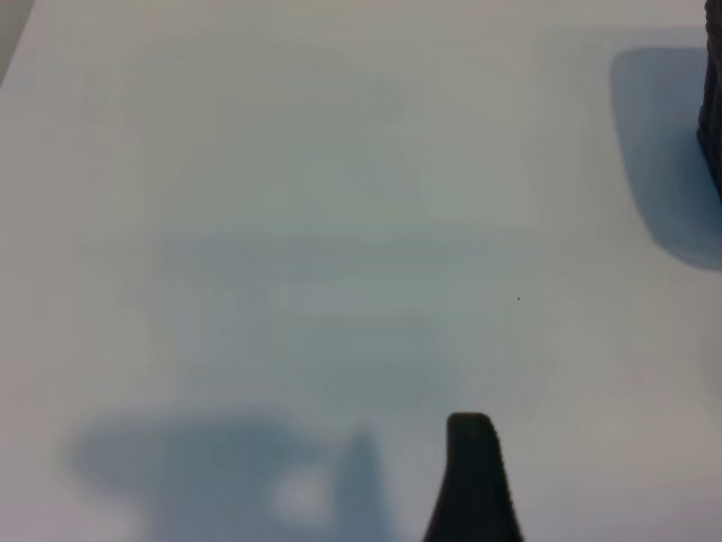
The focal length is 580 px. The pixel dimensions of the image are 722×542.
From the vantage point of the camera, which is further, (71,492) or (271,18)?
(271,18)

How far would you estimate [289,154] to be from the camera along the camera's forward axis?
13.06 inches

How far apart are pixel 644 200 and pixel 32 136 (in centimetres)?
34.5

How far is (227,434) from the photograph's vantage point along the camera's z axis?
25.1 cm

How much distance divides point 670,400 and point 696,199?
12.2cm

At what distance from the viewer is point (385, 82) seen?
0.363 meters

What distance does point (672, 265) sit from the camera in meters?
0.301

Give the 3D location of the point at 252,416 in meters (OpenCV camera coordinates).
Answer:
(-0.051, 0.070, 0.256)

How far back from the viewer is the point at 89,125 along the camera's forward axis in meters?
0.339

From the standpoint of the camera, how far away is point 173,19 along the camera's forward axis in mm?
388

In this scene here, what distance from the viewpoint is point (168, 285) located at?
0.943 feet

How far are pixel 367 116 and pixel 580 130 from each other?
127mm

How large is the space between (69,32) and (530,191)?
308 mm

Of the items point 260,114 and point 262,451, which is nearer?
point 262,451

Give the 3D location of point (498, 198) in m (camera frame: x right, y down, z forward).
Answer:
(0.071, -0.032, 0.319)

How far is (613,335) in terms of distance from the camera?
27.9 centimetres

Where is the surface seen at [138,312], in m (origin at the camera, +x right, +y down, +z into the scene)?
(-0.110, 0.027, 0.280)

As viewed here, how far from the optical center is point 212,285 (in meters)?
0.288

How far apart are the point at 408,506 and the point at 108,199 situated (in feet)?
0.712

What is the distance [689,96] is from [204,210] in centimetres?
30.1
